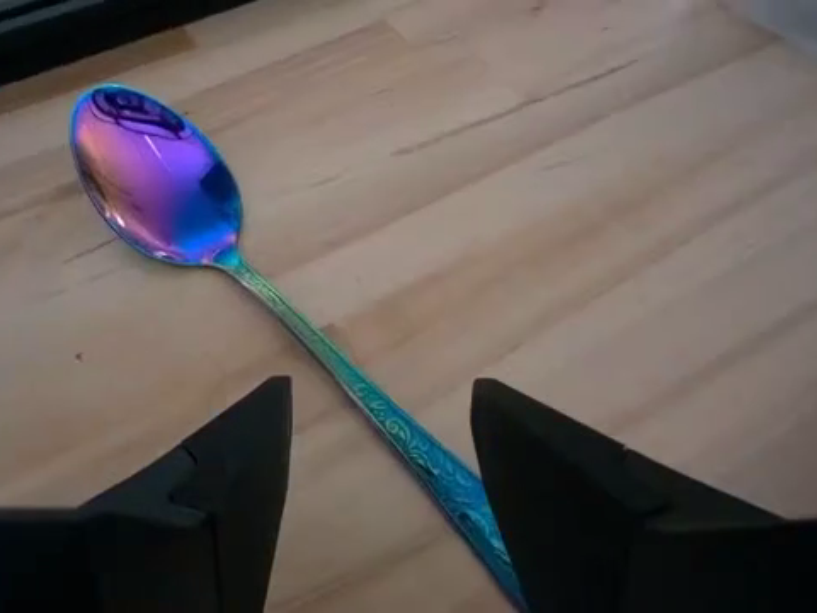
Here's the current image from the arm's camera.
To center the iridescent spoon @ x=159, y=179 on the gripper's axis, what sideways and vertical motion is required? It's 6.4 cm left and 3.6 cm up in the gripper's frame.
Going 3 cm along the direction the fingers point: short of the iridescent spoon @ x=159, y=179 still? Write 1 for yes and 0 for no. 1
